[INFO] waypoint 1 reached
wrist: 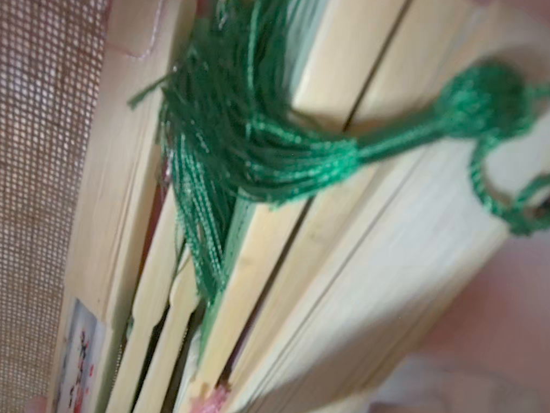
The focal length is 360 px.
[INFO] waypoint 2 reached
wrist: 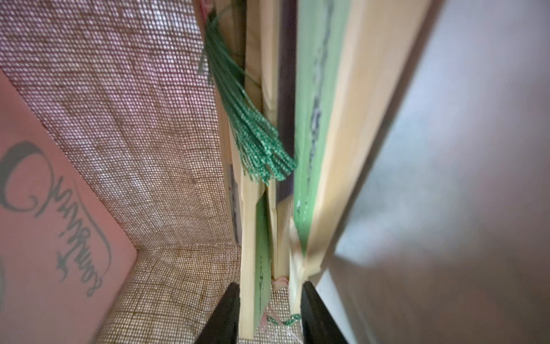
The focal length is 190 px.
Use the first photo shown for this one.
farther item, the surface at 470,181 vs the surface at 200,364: the surface at 200,364
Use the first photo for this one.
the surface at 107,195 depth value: 12.9 cm
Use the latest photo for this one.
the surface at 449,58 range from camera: 3.8 cm
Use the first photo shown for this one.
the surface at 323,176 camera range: 7.3 cm
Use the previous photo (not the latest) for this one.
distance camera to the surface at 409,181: 7.3 cm
